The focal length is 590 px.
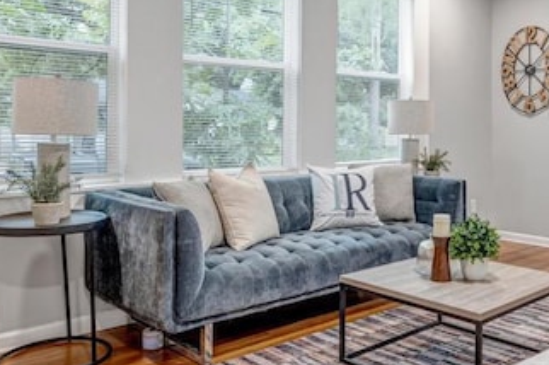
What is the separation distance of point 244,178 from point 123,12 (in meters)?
1.15

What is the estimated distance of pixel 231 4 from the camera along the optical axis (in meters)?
3.93

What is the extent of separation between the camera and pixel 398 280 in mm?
2648

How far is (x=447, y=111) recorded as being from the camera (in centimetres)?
513

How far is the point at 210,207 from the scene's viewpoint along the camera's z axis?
132 inches

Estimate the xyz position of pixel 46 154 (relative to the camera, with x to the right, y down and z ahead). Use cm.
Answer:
(-104, -14, 300)

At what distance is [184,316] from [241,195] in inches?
33.5

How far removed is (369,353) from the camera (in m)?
2.88

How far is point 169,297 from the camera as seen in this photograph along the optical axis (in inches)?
109

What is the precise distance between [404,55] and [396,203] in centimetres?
152

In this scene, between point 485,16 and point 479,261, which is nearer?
point 479,261

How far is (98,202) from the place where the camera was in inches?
128

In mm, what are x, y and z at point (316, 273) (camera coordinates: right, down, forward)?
(234, 480, 3197)

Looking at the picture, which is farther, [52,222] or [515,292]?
[52,222]

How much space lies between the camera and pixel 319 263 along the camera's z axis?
322cm

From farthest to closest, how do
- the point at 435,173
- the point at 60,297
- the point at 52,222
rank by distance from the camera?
1. the point at 435,173
2. the point at 60,297
3. the point at 52,222

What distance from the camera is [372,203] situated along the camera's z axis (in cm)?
392

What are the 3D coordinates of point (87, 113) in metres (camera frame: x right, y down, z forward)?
(-0.84, -0.33, 2.88)

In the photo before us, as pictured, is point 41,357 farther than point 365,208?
No

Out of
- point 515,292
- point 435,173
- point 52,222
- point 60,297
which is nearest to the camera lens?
point 515,292

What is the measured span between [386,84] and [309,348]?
2.56 meters

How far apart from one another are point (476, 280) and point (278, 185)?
5.11ft

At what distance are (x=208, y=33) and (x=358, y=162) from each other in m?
1.57
